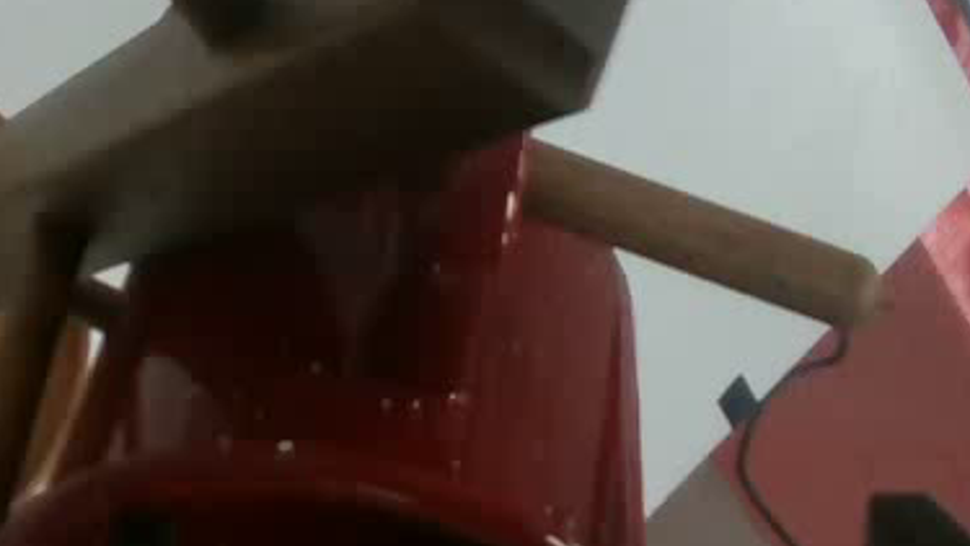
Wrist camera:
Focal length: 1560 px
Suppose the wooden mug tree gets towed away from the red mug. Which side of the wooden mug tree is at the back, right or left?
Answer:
Right
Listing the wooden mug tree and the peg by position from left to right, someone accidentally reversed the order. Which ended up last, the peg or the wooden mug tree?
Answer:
The wooden mug tree
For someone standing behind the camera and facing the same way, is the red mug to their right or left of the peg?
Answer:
Left
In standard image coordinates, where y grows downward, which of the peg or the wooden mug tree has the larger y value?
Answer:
The peg
